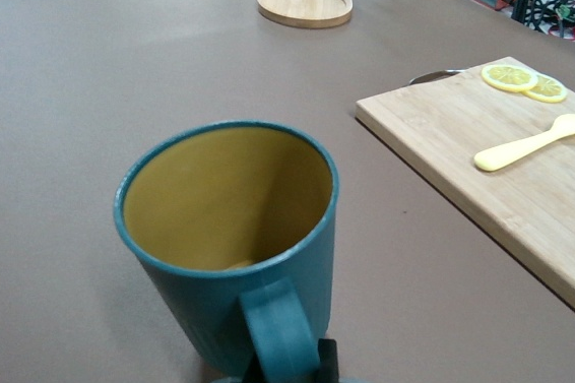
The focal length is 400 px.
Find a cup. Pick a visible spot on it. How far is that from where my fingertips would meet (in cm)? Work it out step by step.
Where the fingertips would meet: at (296, 377), depth: about 16.4 cm
Cup: at (227, 209), depth: about 18.8 cm
Ahead = object depth - fingertip depth = 18.8 - 16.4 = 2.4 cm
Right of the fingertips: about -3.5 cm
Down from the fingertips: about -7.1 cm
Total distance = sqrt(ahead^2 + right^2 + down^2) = sqrt(2.4^2 + (-3.5)^2 + (-7.1)^2) = 8.3 cm
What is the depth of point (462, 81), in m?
0.43
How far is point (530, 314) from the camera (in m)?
0.26
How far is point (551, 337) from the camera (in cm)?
24.6
